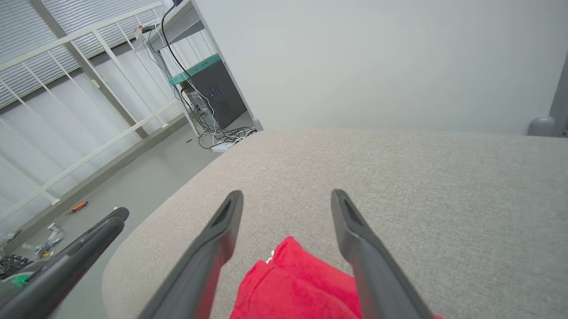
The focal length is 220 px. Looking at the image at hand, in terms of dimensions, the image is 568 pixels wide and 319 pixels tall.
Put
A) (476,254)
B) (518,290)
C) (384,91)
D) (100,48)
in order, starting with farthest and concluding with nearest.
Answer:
1. (100,48)
2. (384,91)
3. (476,254)
4. (518,290)

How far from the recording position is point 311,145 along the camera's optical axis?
42.7cm

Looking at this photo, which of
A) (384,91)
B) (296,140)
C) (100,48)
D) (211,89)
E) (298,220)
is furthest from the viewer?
(100,48)

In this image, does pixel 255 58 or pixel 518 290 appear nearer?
pixel 518 290

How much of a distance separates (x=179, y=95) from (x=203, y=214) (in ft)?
4.620

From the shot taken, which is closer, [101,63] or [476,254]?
[476,254]

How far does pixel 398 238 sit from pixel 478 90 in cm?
48.6

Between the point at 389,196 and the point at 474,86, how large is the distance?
0.434 m

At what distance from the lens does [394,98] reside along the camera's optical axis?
598mm

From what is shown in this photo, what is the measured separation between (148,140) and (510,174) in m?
2.549

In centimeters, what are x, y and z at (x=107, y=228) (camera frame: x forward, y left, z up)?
(13.7, 11.2, -3.3)

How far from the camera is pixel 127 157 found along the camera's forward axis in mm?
2116

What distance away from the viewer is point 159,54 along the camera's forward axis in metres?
1.348

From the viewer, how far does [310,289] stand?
0.573 feet

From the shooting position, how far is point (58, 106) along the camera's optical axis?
188.2 cm

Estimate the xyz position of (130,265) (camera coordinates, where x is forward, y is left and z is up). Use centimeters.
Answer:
(36.9, 26.2, -15.2)

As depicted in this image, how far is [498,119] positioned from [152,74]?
268.1cm

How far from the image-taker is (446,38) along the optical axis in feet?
1.466

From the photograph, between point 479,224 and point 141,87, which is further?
point 141,87

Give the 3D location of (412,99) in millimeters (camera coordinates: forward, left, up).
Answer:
(570, -342, 206)

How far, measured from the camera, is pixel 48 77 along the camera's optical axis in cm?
178.5

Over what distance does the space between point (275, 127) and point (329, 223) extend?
831mm

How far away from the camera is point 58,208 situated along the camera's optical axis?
1880mm
